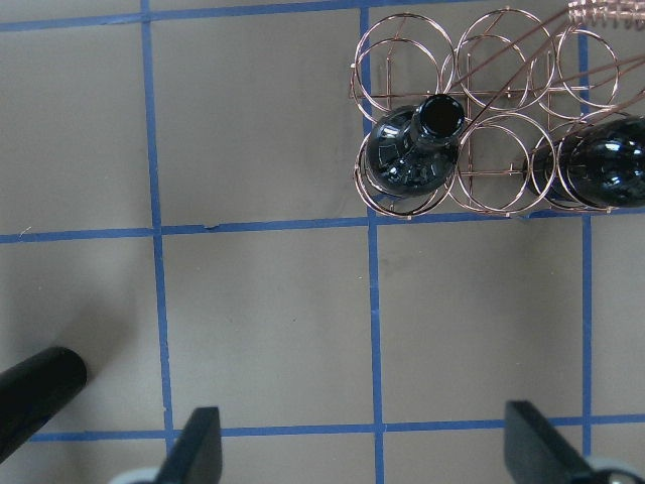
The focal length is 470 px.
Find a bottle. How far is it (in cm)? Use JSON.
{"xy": [413, 141], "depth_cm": 29.7}
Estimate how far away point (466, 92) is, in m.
0.49
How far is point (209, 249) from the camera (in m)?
0.53
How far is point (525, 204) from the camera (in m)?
0.51
